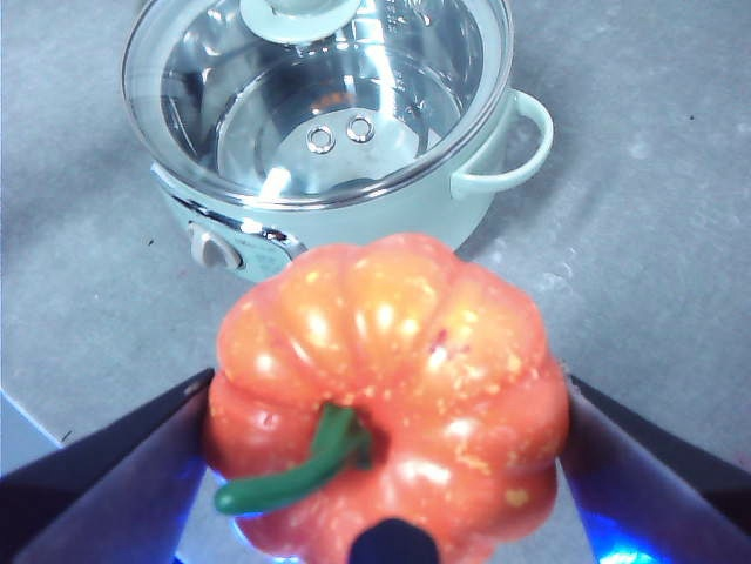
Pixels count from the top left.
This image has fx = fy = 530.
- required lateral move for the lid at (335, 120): left
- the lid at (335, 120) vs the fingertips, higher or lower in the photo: higher
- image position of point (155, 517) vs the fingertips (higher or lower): lower
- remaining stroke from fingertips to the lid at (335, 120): 0.370 metres
